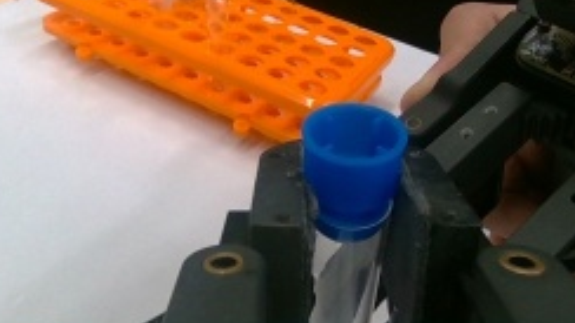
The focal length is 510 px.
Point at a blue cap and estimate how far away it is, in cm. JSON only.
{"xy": [354, 133], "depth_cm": 9.8}
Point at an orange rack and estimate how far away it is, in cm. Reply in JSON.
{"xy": [291, 62], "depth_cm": 33.7}
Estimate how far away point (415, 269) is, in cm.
8.1
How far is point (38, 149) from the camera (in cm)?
30.3
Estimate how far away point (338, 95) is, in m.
0.311
